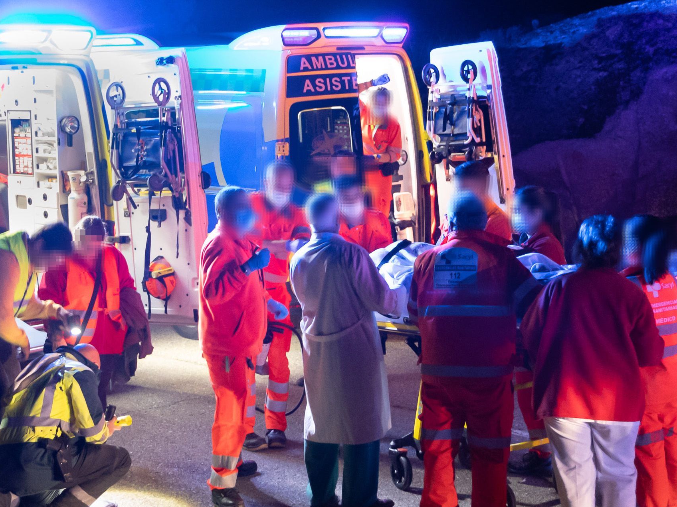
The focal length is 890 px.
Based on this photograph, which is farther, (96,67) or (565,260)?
(96,67)

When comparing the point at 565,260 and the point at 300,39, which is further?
the point at 300,39

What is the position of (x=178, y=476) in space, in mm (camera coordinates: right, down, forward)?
(-950, 1330, 5199)

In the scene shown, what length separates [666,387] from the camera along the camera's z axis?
4.05 m

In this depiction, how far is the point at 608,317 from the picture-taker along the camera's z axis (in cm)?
371

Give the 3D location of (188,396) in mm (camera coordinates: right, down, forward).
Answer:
(-1194, 1143, 6983)

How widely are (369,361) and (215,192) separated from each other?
424 centimetres

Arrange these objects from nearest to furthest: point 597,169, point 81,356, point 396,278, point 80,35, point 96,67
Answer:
point 81,356
point 396,278
point 80,35
point 96,67
point 597,169

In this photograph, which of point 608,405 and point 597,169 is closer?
point 608,405

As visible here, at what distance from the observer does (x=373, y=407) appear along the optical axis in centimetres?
445

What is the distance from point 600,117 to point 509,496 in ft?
41.2

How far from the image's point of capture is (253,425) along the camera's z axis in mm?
5497

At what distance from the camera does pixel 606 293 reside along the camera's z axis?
3709mm

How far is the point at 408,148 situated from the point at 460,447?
3.82 metres

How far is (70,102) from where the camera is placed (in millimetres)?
7301

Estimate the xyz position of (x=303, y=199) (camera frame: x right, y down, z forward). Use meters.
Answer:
(-0.30, -0.46, 7.52)

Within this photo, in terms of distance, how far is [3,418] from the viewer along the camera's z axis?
13.4 feet

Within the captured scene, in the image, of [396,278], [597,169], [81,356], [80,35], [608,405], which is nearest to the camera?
[608,405]

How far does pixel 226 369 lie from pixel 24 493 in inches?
46.9

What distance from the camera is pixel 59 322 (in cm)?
444

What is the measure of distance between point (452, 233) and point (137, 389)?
12.9 ft

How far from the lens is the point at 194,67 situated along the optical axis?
9.11 meters

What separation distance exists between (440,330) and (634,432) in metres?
0.92
